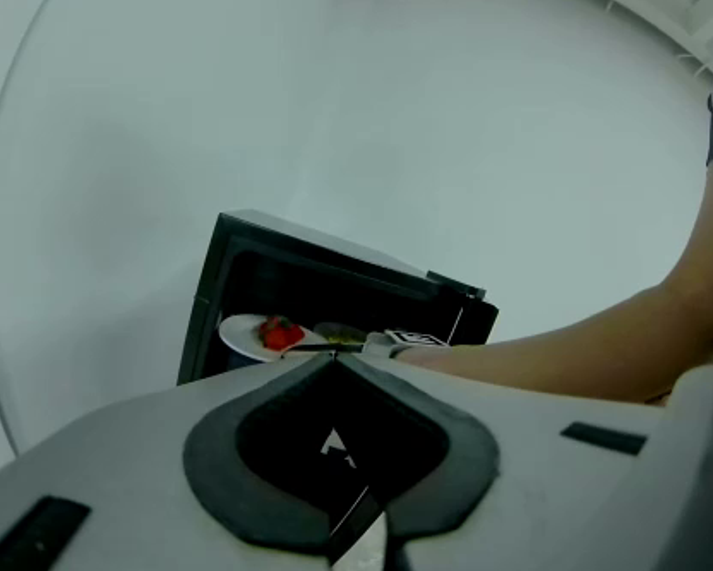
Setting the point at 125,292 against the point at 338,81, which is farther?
the point at 338,81

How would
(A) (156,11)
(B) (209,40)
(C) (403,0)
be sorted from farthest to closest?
(C) (403,0)
(B) (209,40)
(A) (156,11)

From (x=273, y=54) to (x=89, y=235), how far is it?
0.808m

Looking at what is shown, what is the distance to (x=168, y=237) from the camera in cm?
59.5

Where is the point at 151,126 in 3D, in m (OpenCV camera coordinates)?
(-0.468, -0.343, 0.407)

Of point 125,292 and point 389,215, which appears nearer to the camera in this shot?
point 125,292

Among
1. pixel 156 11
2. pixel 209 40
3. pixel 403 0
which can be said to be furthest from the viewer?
pixel 403 0

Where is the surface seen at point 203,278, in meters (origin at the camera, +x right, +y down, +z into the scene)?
(-0.185, -0.002, 0.285)

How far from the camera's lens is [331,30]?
0.853 meters

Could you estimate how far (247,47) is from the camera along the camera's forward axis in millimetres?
522

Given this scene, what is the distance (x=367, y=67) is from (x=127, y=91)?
99.0 cm

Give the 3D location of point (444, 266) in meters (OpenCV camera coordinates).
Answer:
(0.364, -0.070, 1.053)

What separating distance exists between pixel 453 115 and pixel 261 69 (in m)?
0.794

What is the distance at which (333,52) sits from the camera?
34.88 inches

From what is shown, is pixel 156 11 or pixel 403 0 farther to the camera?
pixel 403 0

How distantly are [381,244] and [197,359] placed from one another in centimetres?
85.4

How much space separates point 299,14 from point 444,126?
75.6 cm

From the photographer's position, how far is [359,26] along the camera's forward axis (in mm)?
841

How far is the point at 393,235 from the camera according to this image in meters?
1.049

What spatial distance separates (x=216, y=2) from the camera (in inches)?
13.68

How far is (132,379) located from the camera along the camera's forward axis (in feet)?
2.033

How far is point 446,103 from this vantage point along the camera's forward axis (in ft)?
2.969

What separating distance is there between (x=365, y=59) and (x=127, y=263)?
4.013 ft
